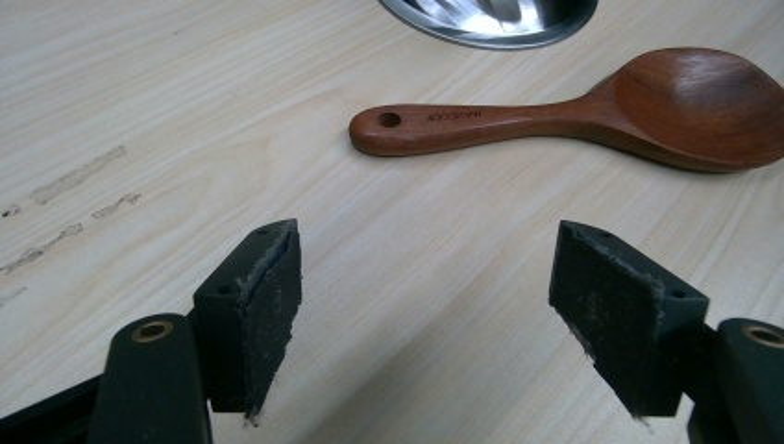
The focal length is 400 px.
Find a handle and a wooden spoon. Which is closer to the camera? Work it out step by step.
Handle: at (396, 130), depth ≈ 17.2 cm
Wooden spoon: at (686, 108), depth ≈ 19.8 cm
Compare the depths: 17.2 < 19.8
Closer: handle
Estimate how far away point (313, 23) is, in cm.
22.4
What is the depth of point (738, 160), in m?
0.18
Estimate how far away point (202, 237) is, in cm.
15.7
